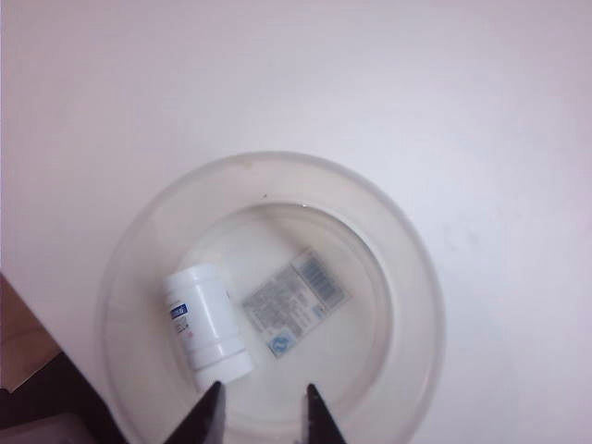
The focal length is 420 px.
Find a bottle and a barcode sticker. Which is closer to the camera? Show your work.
Bottle: at (198, 302), depth ~ 22.8 cm
Barcode sticker: at (290, 304), depth ~ 25.9 cm
Depths: 22.8 < 25.9
Closer: bottle
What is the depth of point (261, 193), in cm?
27.5
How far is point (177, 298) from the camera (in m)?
0.229
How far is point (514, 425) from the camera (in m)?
0.243
